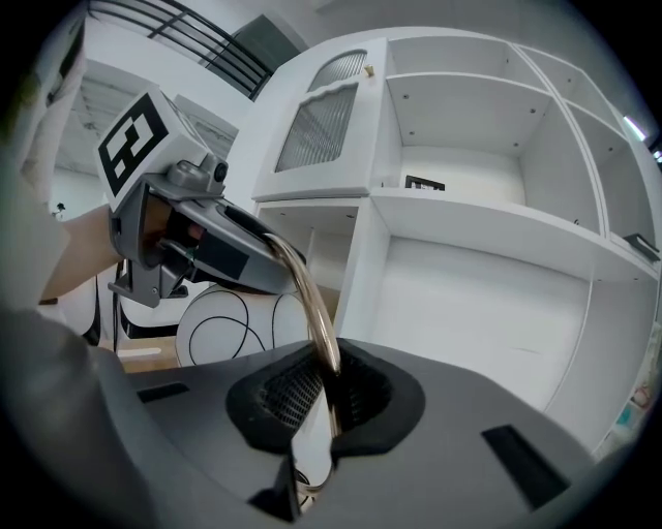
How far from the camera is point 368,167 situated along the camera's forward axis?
210 millimetres

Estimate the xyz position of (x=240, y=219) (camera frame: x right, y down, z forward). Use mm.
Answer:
(-84, -39, 130)

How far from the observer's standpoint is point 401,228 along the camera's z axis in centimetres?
33.8

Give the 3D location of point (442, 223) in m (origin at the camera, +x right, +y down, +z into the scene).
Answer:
(0.199, -0.069, 0.241)

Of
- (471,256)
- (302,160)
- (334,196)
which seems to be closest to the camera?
(334,196)

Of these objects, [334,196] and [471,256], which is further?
[471,256]

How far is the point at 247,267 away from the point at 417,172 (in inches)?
20.53

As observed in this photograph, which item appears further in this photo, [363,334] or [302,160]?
[363,334]

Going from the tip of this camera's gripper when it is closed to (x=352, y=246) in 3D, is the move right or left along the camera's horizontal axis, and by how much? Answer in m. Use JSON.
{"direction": "right", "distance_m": 0.038}

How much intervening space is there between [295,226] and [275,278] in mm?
385

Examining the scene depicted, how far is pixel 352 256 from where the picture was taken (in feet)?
0.749

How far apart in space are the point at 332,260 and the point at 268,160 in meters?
0.350

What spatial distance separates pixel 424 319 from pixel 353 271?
29.7cm

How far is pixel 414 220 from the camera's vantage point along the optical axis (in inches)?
10.54

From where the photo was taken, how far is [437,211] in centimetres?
20.3

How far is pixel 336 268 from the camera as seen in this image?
0.506 m

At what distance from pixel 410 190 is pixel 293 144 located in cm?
29.3

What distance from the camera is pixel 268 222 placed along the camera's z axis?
0.381 meters

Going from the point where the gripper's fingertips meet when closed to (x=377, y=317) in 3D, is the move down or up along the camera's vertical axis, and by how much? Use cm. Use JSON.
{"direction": "down", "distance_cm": 10.9}

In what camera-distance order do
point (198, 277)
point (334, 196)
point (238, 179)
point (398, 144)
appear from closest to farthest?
point (198, 277) < point (334, 196) < point (398, 144) < point (238, 179)

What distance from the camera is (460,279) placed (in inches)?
13.14

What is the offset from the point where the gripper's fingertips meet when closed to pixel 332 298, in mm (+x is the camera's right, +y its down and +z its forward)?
(11, 41, 291)

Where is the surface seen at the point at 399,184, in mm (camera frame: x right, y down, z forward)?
(206, -233, 419)

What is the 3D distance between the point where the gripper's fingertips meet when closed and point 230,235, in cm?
9.2

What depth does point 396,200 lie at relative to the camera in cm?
21.3

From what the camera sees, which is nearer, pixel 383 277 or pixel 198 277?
pixel 198 277

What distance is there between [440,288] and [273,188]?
0.475 metres
